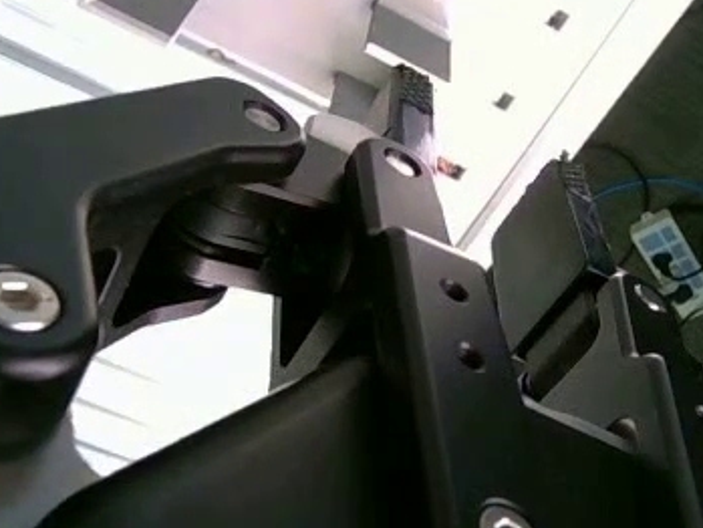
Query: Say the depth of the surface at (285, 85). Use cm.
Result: 34.3 cm
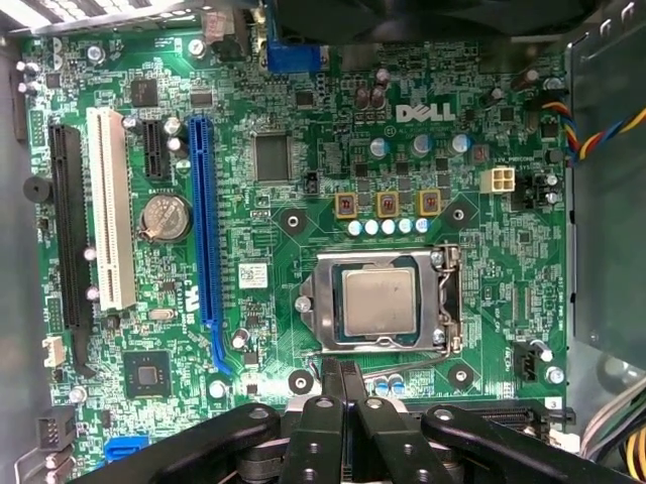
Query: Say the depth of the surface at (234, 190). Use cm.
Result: 18.2 cm
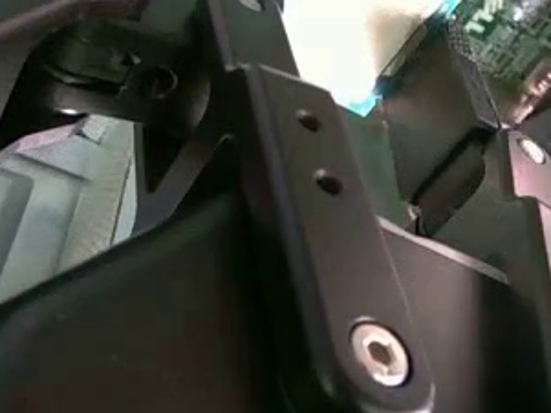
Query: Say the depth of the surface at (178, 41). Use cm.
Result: 10.8 cm
